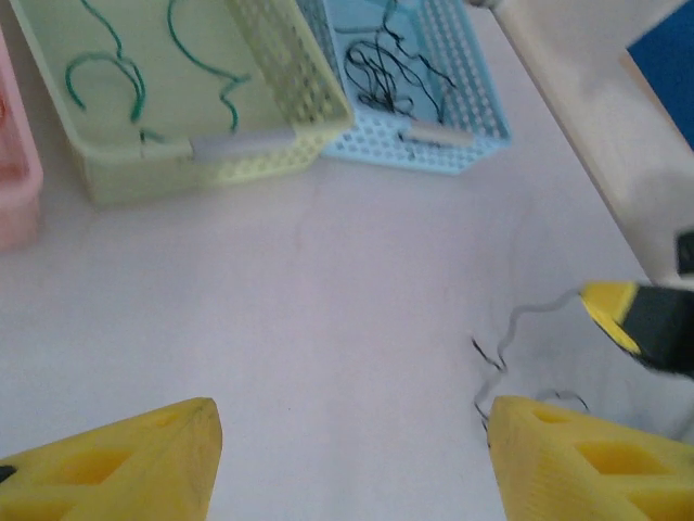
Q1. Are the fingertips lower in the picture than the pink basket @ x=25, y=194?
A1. Yes.

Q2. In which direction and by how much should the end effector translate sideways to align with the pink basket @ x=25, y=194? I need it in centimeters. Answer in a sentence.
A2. The side-to-side move that centers the gripper on the pink basket @ x=25, y=194 is 16.8 cm to the left.

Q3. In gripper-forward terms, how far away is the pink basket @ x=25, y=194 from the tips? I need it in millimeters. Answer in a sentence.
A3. Along the tool axis, the pink basket @ x=25, y=194 sits beyond the tool tip by 139 mm.

